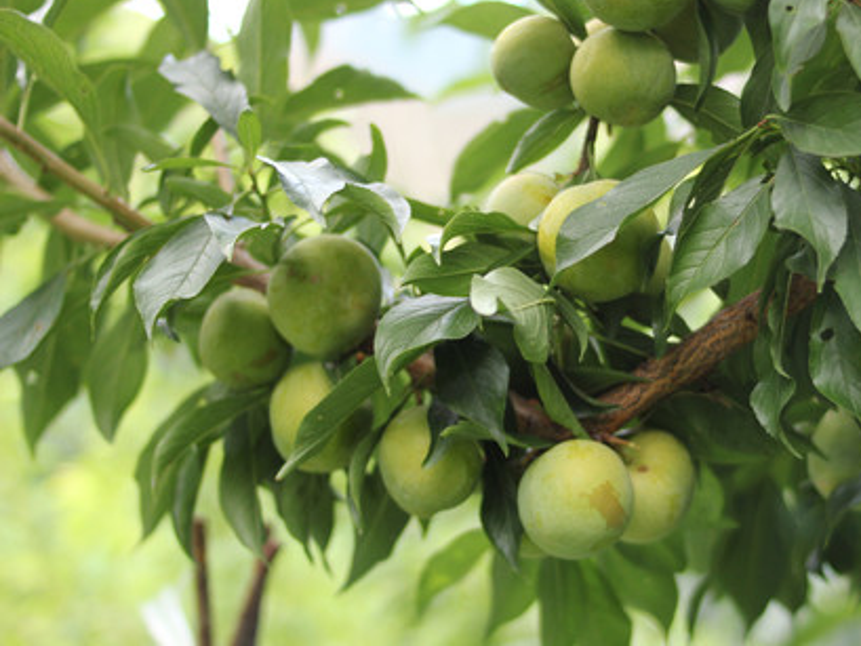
<question>Quick check: how far is the green plum seen at (325,295) from the dark green leaf seen at (619,207)?</question>
<answer>Roughly 6.0 in in a straight line.</answer>
<question>How far from the surface at (438,312) is the surface at (299,276)?</question>
<answer>roughly 3.6 in</answer>
<question>Which sits further from the lens, the dark green leaf seen at (619,207) or the surface at (259,449)?</question>
<answer>I'd go with the surface at (259,449).</answer>
<question>Could you work out the distance between the surface at (295,312) and the surface at (259,449)?</question>
<answer>That's roughly 3.9 in.</answer>
<question>Work out how far the green plum seen at (325,295) is from the camera's viewpoint.</question>
<answer>27.3 in or so.</answer>
<question>Is the surface at (299,276) in excess of 20 in from the lens? (Y/N)</question>
<answer>Y</answer>
<question>please estimate depth for the surface at (438,312)</question>
<answer>Approximately 24.8 in.</answer>
<question>Quick one: depth of the surface at (295,312)?</question>
<answer>Estimated at 27.2 in.</answer>
